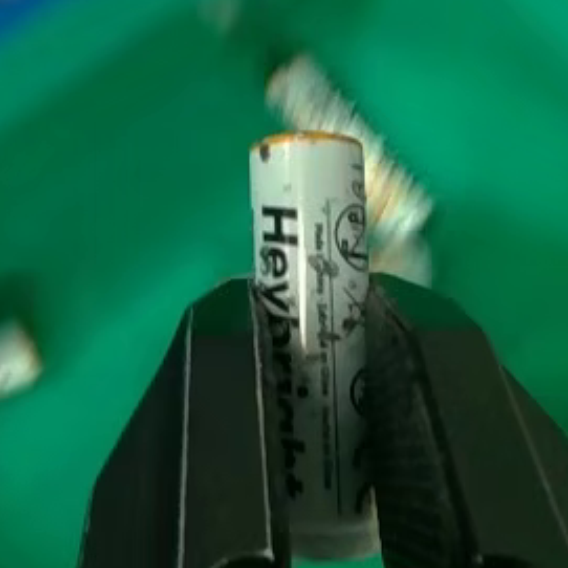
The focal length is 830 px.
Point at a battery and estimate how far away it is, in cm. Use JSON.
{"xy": [315, 336], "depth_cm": 8.8}
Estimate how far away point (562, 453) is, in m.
0.065
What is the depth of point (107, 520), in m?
0.062
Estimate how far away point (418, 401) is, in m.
0.070
